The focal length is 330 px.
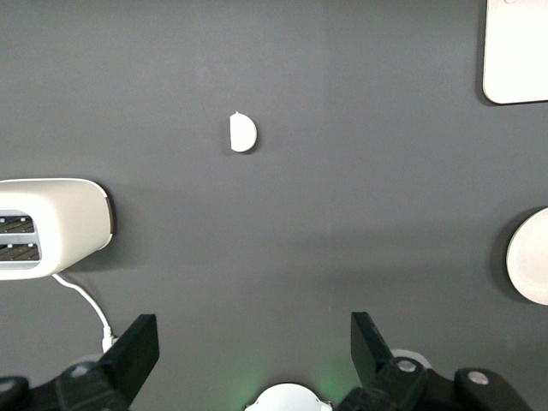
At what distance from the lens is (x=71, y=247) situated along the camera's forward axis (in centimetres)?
48.9

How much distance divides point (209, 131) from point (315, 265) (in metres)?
0.316

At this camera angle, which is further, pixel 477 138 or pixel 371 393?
pixel 477 138

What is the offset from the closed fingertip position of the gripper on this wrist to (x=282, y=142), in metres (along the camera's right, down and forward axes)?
(0.020, -0.181, 0.427)

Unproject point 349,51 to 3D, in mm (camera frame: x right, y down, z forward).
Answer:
(123, -266, 557)

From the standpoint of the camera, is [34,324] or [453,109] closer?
[453,109]

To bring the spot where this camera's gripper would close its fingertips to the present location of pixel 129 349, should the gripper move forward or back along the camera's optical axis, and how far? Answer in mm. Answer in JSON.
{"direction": "back", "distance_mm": 41}

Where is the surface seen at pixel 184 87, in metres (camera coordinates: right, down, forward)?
(-0.160, -0.211, 0.575)

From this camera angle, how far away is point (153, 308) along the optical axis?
66.2 centimetres

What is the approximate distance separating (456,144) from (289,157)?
0.297 meters

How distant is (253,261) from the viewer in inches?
25.09

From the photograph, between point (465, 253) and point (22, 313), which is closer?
point (465, 253)

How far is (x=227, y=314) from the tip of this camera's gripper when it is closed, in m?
0.527

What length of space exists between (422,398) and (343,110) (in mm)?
537

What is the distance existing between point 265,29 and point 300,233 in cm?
35.9

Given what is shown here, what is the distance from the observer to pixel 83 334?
67.9 cm

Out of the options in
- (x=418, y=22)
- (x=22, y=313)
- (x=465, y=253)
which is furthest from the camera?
(x=22, y=313)

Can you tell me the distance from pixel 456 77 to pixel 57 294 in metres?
0.852

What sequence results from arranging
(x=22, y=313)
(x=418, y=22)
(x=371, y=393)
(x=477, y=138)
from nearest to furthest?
(x=371, y=393), (x=418, y=22), (x=477, y=138), (x=22, y=313)

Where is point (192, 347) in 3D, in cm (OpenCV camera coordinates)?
(-17.3, 28.4, 67.8)

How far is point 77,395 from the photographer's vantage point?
3.73 inches

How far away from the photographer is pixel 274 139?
1.937ft

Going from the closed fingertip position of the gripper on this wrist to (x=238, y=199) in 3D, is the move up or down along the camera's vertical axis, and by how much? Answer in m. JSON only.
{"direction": "up", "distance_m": 0.079}

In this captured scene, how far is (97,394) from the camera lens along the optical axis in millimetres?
93

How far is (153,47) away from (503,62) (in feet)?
1.940

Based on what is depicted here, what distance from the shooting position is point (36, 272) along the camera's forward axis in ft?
1.552

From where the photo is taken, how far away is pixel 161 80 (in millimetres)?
573
